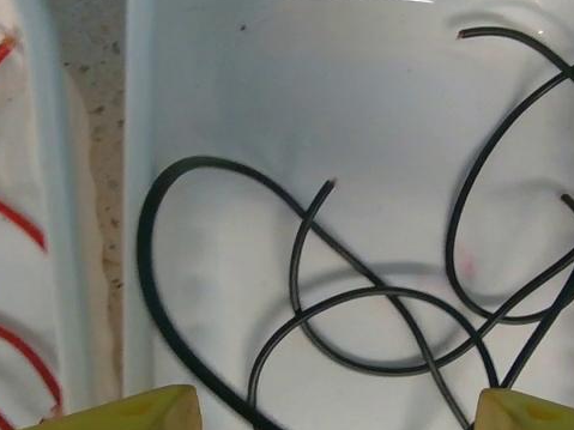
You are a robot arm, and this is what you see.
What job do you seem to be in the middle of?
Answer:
Sorting wires by colour, it seems
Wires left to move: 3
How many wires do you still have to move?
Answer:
3 wires
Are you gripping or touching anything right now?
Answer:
I don't appear to be holding anything, as my fingers are open and apart.
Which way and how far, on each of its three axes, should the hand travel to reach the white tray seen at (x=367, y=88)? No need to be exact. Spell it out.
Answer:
right by one centimetre, up by five centimetres and forward by eleven centimetres
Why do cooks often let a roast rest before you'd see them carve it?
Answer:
Resting helps the meat hold on to its juices, so less runs out when it is cut.
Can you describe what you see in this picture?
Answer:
Several pieces of black wire lie curled in a white tray, with part of another white tray holding red wires on the left and two yellow-green gripper fingertips at the bottom edge.
